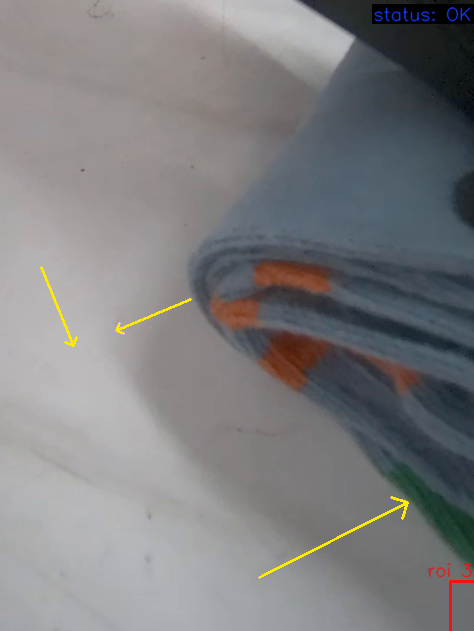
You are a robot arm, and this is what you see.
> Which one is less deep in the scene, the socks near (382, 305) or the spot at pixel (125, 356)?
The socks near (382, 305)
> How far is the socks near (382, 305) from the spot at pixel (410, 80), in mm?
Approx. 45 mm
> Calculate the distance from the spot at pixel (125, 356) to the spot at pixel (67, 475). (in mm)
Approx. 24 mm
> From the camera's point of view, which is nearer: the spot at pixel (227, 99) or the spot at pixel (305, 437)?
The spot at pixel (305, 437)
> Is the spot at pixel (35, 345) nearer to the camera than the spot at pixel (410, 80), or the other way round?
The spot at pixel (410, 80)
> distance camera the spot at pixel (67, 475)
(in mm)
Approx. 110 mm
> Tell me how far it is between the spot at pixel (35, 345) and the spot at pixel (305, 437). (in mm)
Approx. 54 mm
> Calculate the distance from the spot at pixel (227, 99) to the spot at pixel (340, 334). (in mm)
Approx. 91 mm
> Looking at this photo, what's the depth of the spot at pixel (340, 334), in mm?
Approx. 87 mm
